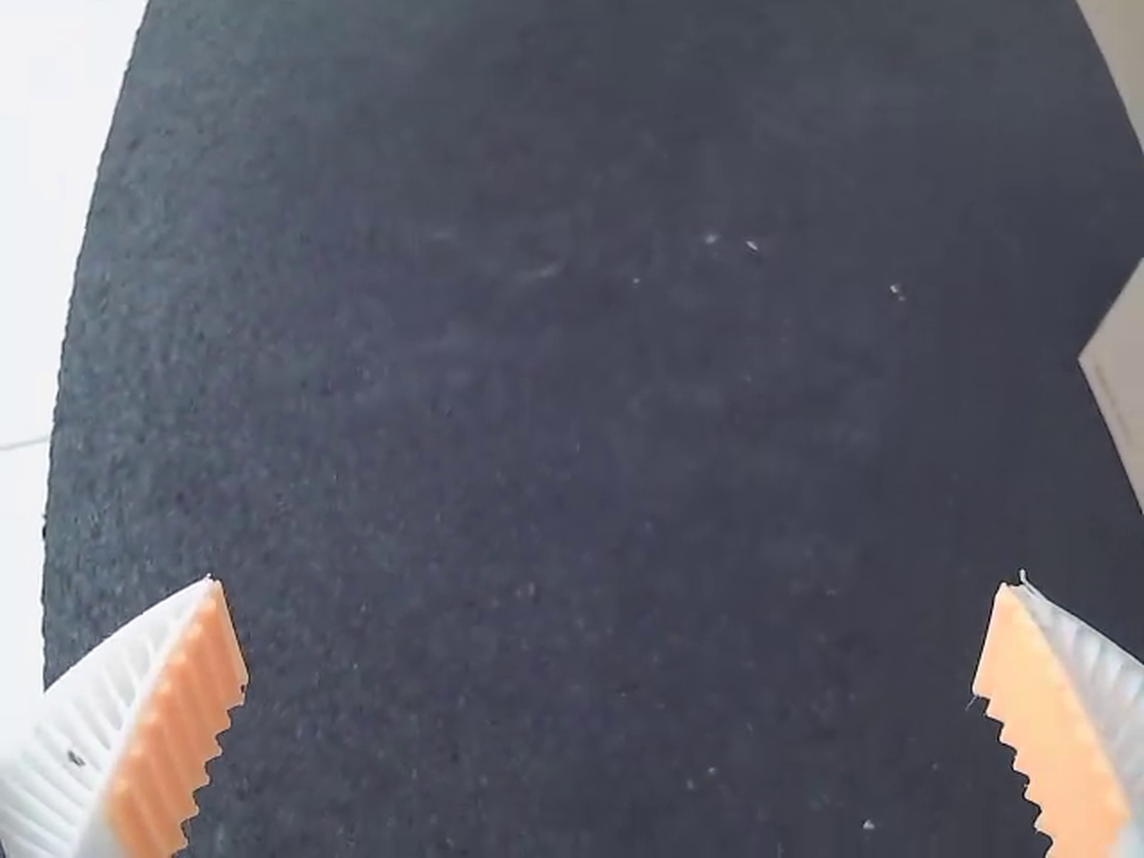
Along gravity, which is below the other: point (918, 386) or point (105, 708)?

point (918, 386)

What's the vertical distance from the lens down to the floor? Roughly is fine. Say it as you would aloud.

thirty-two centimetres

